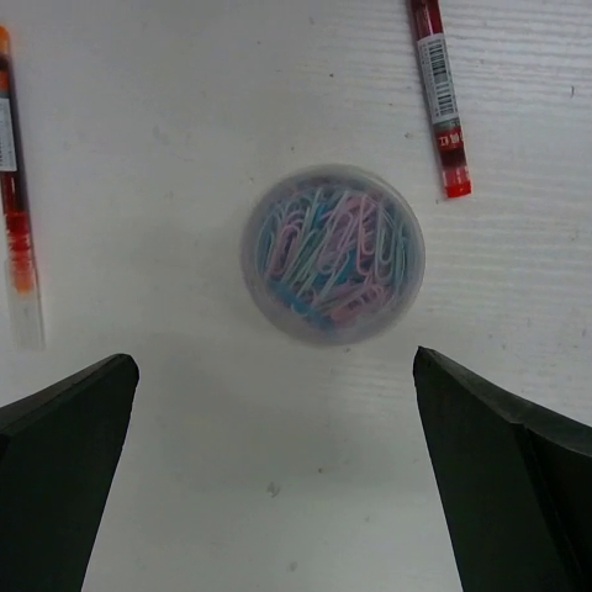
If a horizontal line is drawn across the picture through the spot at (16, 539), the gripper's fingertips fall above it.
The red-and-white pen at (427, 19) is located 13.5cm from the end effector's fingertips.
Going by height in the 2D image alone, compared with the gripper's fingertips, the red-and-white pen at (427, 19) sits higher.
